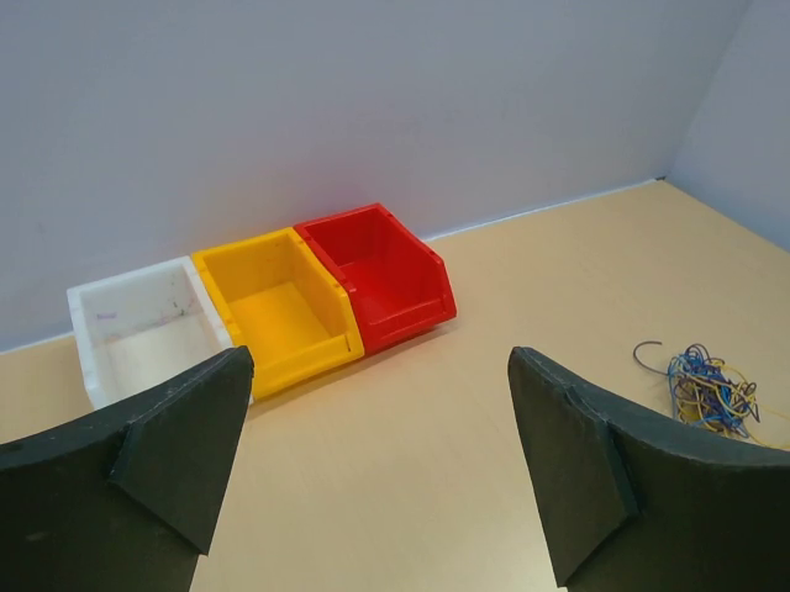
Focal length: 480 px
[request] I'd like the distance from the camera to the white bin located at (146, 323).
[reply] 0.546 metres
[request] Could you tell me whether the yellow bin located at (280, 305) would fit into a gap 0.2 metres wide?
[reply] Yes
